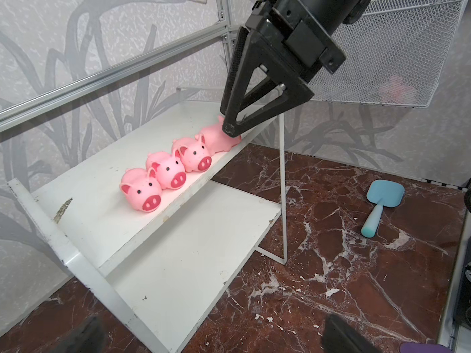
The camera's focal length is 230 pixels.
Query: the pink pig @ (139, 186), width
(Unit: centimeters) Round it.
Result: 3
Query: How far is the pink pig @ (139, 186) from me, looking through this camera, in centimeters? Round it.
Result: 19
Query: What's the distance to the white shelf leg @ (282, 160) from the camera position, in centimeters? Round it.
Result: 35
